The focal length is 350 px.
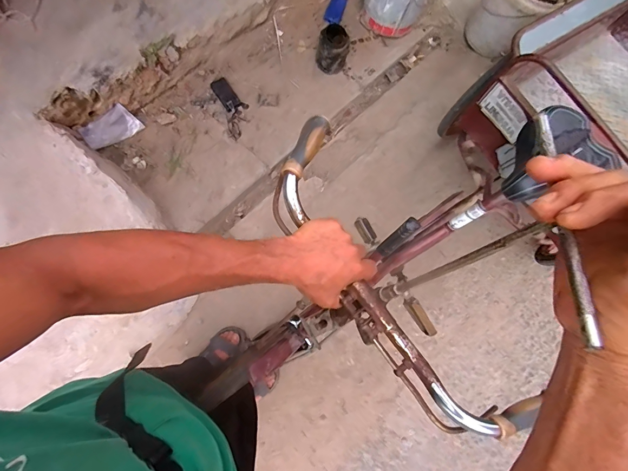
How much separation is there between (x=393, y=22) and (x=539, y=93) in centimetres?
83.5

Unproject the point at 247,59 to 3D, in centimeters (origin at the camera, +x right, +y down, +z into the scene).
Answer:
(-33.4, -88.1, 175.1)

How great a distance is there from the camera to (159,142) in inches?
61.71

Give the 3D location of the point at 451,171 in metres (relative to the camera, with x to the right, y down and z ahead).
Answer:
(0.612, -0.286, 1.563)

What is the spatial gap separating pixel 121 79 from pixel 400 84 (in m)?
1.265

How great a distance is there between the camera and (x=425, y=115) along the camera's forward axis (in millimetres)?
1672

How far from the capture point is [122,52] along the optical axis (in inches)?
56.42

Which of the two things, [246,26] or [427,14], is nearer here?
[246,26]

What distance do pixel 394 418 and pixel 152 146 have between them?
59.31 inches

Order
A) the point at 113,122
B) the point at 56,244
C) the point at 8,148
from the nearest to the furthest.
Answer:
the point at 56,244
the point at 8,148
the point at 113,122

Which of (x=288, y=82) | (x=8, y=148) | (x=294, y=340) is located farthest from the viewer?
(x=288, y=82)

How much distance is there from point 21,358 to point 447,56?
88.51 inches

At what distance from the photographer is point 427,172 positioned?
1576 mm

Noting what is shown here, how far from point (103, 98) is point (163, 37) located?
0.369 meters

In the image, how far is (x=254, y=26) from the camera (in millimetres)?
1712

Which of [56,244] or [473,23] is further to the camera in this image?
[473,23]

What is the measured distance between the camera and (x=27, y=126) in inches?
50.81

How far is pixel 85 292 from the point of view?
32.1 cm

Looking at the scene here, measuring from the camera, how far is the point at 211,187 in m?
1.510

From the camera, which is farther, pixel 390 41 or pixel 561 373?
pixel 390 41

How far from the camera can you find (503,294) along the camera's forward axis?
1.468 meters

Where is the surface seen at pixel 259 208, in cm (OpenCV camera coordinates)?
(-22.7, -11.1, 144.9)

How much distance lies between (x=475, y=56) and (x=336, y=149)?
91.4 centimetres
